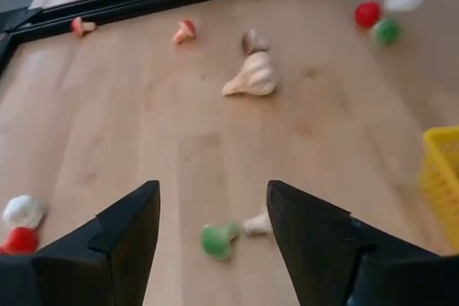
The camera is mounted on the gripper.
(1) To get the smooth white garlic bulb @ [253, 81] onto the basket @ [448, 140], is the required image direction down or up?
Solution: Down
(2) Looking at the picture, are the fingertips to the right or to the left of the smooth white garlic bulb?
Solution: Left
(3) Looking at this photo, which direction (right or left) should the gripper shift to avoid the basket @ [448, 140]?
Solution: Left
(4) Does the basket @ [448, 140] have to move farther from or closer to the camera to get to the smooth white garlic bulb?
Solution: Farther
